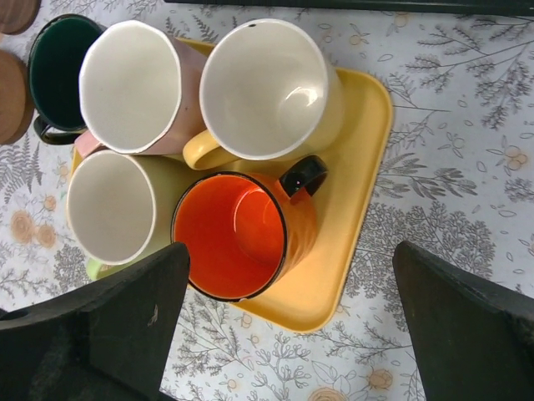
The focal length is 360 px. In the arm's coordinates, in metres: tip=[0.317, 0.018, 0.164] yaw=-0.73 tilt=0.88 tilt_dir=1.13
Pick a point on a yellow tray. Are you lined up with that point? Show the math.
Yellow tray: pixel (298, 302)
Where the gripper would land, going straight down: (356, 218)
Error right in the image ≈ -0.052 m
Error up in the image ≈ -0.076 m
Image right, in the arm's axes = (cos(yaw), sin(yaw)) = (cos(-0.73), sin(-0.73)) = (0.745, -0.667)
Image up, in the arm's axes = (-sin(yaw), cos(yaw)) = (0.667, 0.745)
Move = error right × image right + error up × image up = -0.052 × (0.745, -0.667) + (-0.076) × (0.667, 0.745) = (-0.089, -0.022) m
New position = tip + move = (0.317, 0.018) + (-0.089, -0.022) = (0.228, -0.004) m
Length of the move = √((-0.089)² + (-0.022)²) = 0.092 m
Lined up (within 0.02 m)? 0.092 ≥ 0.02, so no
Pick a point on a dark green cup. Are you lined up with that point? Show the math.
Dark green cup: pixel (69, 33)
Where the gripper would land, going straight down: (356, 218)
Error right in the image ≈ -0.213 m
Error up in the image ≈ 0.149 m
Image right, in the arm's axes = (cos(yaw), sin(yaw)) = (cos(-0.73), sin(-0.73)) = (0.745, -0.667)
Image up, in the arm's axes = (-sin(yaw), cos(yaw)) = (0.667, 0.745)
Move = error right × image right + error up × image up = -0.213 × (0.745, -0.667) + 0.149 × (0.667, 0.745) = (-0.059, 0.253) m
New position = tip + move = (0.317, 0.018) + (-0.059, 0.253) = (0.258, 0.271) m
Length of the move = √((-0.059)² + 0.253²) = 0.260 m
Lined up (within 0.02 m)? 0.260 ≥ 0.02, so no
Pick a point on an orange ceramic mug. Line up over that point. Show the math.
Orange ceramic mug: pixel (244, 225)
Where the gripper would land, going straight down: (356, 218)
Error right in the image ≈ -0.098 m
Error up in the image ≈ -0.007 m
Image right, in the arm's axes = (cos(yaw), sin(yaw)) = (cos(-0.73), sin(-0.73)) = (0.745, -0.667)
Image up, in the arm's axes = (-sin(yaw), cos(yaw)) = (0.667, 0.745)
Move = error right × image right + error up × image up = -0.098 × (0.745, -0.667) + (-0.007) × (0.667, 0.745) = (-0.078, 0.060) m
New position = tip + move = (0.317, 0.018) + (-0.078, 0.060) = (0.239, 0.078) m
Length of the move = √((-0.078)² + 0.060²) = 0.098 m
Already lined up (within 0.02 m)? 0.098 ≥ 0.02, so no
